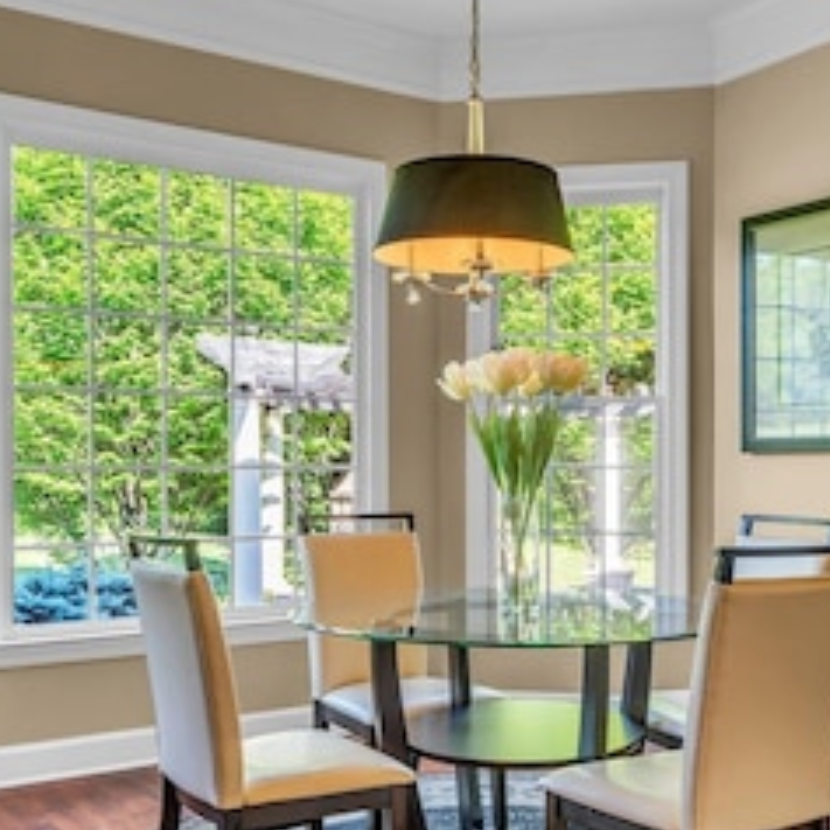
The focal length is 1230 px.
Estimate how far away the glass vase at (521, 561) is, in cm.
330.0
